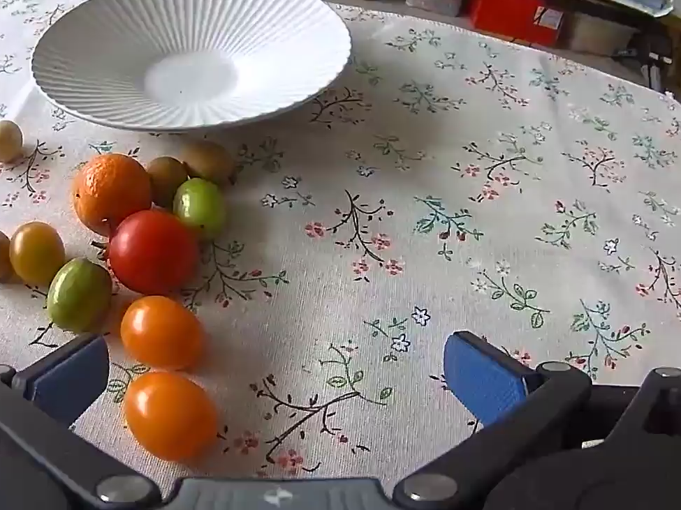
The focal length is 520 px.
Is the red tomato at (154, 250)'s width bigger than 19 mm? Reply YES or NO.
YES
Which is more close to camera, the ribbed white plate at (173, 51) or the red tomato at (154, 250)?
The red tomato
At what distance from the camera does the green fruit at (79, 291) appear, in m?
0.211 m
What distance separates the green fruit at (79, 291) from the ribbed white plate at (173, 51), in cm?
21.8 cm
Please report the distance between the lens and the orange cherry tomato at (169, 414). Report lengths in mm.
173 mm
